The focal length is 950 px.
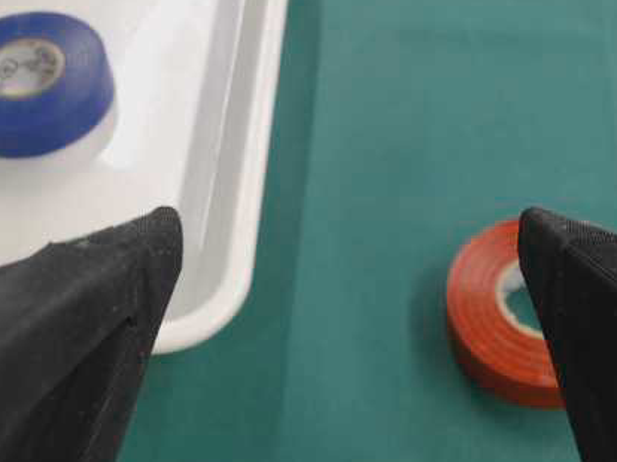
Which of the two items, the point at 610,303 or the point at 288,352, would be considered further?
the point at 288,352

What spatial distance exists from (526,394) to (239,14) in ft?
0.802

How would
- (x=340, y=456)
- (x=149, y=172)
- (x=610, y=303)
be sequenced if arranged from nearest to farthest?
(x=610, y=303)
(x=340, y=456)
(x=149, y=172)

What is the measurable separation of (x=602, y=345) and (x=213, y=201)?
29.2cm

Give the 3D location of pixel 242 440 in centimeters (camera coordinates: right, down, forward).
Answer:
(-2.4, 7.5, 34.6)

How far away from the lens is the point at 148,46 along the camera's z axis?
465 mm

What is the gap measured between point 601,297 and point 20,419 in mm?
74

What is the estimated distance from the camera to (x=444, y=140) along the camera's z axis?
0.425 metres

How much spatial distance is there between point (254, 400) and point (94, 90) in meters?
0.162

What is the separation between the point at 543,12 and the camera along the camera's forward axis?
471 mm

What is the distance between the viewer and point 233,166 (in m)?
0.395

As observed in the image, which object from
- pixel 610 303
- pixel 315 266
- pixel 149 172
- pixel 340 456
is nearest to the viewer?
pixel 610 303

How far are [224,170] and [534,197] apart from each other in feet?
0.440

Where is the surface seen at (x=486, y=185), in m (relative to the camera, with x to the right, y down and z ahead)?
(0.077, -0.020, 0.410)

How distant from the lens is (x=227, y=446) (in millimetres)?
346

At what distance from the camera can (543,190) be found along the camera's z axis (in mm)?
407

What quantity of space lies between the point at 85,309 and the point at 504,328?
0.251 meters

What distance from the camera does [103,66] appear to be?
432 millimetres

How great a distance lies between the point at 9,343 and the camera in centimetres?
10.0

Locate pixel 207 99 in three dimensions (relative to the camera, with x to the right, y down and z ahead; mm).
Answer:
(-47, -62, 444)

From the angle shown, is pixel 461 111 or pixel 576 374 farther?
pixel 461 111

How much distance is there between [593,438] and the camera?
0.436ft
